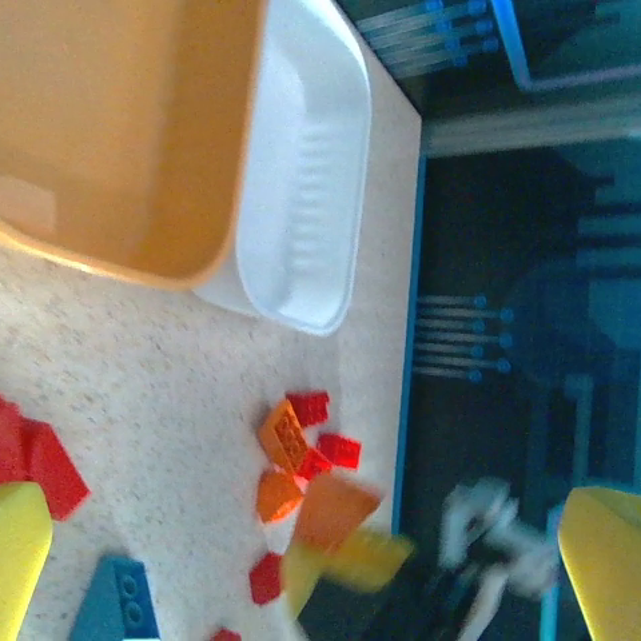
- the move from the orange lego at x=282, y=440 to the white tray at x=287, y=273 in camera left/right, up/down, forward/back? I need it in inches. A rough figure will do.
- 0 in right, 6 in up and 0 in forward.
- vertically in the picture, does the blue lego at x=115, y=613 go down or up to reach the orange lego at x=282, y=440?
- Up.
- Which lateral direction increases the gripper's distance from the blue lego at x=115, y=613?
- Right.
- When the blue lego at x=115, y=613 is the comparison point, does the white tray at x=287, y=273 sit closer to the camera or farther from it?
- Farther.
